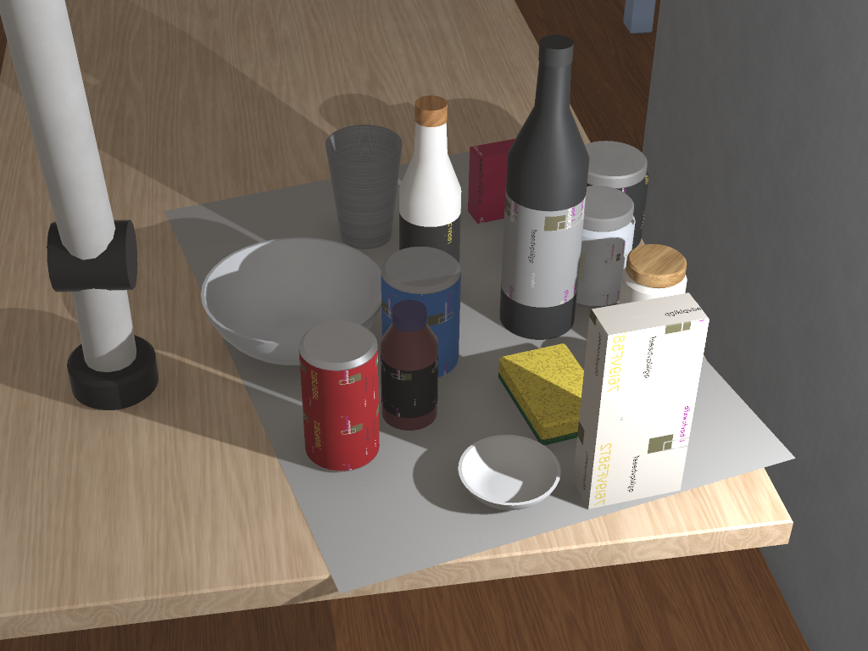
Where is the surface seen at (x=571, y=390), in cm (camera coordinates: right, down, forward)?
(12.6, 5.9, 121.5)

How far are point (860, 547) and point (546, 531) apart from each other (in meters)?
0.82

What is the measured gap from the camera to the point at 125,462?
3.832ft

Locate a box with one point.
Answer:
(638, 398)

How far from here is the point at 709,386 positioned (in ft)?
4.13

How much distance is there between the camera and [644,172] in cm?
139.1

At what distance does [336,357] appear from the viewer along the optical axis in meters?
1.09

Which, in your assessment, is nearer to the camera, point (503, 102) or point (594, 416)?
point (594, 416)

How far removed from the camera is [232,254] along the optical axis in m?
1.32

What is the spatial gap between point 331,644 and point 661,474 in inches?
37.97

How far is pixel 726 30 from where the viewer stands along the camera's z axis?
2056 mm

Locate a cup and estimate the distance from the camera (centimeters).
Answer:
(364, 182), 137.9 centimeters

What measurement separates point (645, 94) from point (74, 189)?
2.49m

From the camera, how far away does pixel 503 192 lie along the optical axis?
147.0cm

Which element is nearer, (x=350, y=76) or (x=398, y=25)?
(x=350, y=76)

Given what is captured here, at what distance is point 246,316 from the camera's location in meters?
1.32

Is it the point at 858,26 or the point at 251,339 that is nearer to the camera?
the point at 251,339

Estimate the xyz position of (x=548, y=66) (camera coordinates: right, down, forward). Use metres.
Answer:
(0.100, -0.227, 1.165)

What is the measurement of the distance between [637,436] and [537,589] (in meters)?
1.01
